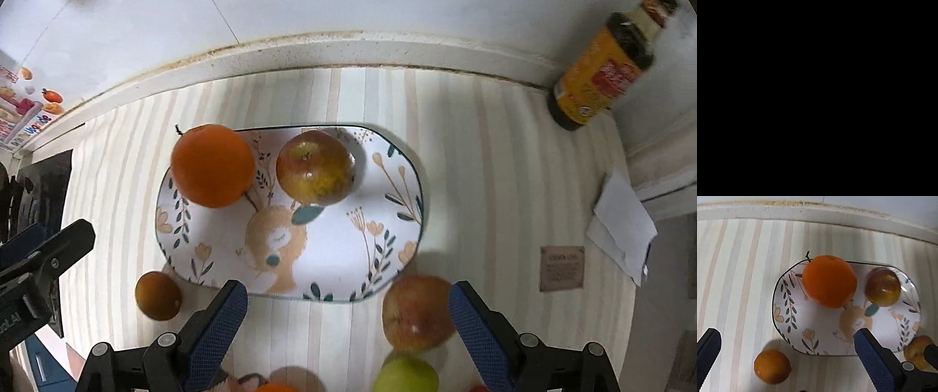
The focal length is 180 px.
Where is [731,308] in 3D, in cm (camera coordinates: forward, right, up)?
(27.4, -14.7, -2.8)

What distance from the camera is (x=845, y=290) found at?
242 millimetres

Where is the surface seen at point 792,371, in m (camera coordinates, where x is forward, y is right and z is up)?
(0.265, -0.036, -0.129)

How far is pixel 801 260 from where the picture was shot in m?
0.314

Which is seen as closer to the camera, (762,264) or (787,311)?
(787,311)

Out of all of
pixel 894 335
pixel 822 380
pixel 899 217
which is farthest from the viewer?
pixel 899 217

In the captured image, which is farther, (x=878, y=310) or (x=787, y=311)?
(x=878, y=310)

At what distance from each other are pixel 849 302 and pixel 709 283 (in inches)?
10.14

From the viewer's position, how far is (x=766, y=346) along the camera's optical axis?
0.269 m

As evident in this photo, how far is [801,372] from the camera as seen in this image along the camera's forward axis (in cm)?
26.7

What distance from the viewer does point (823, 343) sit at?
271mm

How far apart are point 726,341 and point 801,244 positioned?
22.5 centimetres

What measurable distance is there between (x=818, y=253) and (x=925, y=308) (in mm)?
260

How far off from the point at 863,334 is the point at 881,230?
322 millimetres

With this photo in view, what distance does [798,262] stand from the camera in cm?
28.3

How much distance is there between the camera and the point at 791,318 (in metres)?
0.276

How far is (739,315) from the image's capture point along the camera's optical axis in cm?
27.4

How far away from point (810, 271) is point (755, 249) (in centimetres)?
13.7

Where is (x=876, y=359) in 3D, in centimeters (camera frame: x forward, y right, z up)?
(8.7, 3.3, -3.5)

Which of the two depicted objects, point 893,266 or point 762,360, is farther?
point 893,266

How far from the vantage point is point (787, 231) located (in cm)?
32.5

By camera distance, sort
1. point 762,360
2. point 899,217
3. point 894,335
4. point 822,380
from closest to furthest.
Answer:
1. point 762,360
2. point 822,380
3. point 894,335
4. point 899,217

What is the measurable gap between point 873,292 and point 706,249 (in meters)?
0.323
